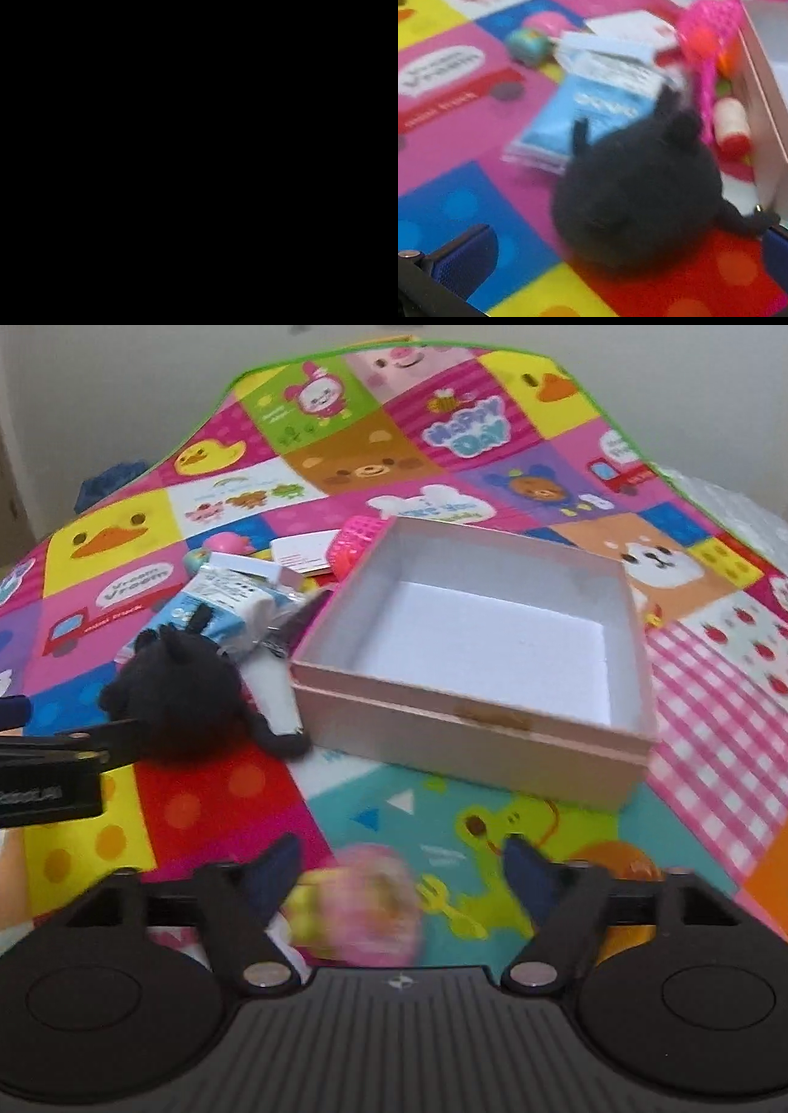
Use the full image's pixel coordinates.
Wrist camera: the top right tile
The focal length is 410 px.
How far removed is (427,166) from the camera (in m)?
0.271

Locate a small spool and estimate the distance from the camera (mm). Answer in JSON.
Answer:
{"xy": [729, 126], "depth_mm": 282}

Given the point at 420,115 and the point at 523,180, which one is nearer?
the point at 523,180

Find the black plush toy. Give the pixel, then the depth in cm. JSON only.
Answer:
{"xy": [636, 189], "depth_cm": 18.8}

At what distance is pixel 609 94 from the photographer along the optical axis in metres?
0.268

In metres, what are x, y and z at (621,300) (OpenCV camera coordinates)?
(0.014, 0.076, 0.211)

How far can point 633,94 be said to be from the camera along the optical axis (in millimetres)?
269

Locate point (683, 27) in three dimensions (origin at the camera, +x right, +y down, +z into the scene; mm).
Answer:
(80, -117, 351)

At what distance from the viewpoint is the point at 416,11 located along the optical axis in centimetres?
44.6

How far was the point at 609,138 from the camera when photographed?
0.675 feet

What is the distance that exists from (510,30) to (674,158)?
0.937 feet

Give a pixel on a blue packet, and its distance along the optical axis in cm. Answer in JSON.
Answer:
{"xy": [582, 105], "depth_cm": 26.1}

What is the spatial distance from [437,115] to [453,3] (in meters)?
0.228

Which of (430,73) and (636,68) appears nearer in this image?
(636,68)

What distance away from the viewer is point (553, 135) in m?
0.252

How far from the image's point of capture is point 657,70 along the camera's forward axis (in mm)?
302

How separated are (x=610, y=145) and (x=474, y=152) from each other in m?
0.122

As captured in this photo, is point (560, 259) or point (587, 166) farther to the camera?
point (560, 259)

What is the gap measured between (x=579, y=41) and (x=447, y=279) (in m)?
0.241

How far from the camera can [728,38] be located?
0.324m
